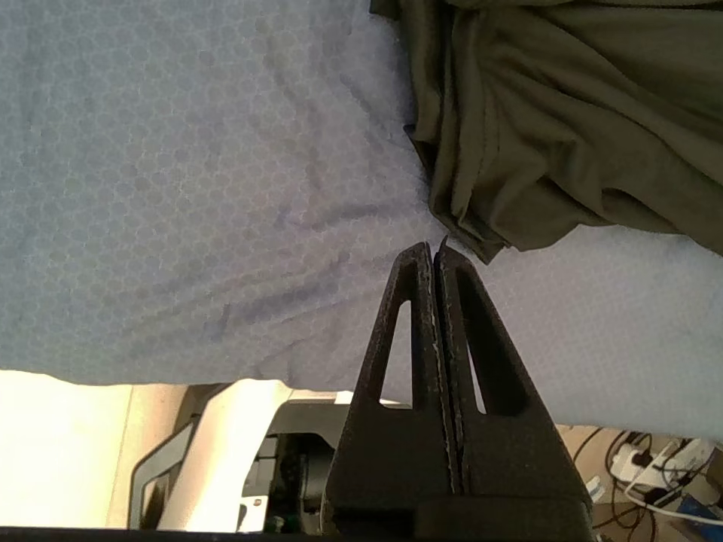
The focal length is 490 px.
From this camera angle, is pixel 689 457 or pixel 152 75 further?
pixel 689 457

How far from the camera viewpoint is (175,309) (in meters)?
0.259

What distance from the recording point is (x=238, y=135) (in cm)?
23.3

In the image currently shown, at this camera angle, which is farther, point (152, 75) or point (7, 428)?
point (7, 428)

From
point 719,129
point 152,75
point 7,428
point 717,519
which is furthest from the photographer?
point 717,519

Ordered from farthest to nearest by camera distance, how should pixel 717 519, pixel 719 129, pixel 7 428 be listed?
pixel 717 519 > pixel 7 428 > pixel 719 129

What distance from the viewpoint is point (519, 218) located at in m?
0.267

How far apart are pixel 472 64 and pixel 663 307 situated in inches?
9.75

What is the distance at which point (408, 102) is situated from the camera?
0.252m

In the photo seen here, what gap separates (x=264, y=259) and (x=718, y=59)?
295 millimetres

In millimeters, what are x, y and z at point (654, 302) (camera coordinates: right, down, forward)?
(216, 23, 348)

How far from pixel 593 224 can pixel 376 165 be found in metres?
0.137

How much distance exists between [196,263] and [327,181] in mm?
77

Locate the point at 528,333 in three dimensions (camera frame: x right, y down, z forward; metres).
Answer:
(0.114, 0.043, 0.329)

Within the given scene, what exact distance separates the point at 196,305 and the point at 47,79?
0.389 feet

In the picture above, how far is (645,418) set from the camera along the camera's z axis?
40.8 cm

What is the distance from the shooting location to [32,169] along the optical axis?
0.727 ft

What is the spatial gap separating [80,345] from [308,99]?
0.173 m

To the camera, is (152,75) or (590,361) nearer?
(152,75)

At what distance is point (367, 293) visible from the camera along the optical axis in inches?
10.82

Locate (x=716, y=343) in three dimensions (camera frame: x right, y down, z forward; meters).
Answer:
(0.293, 0.060, 0.385)

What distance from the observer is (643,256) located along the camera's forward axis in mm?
332

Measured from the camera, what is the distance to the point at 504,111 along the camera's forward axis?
245mm
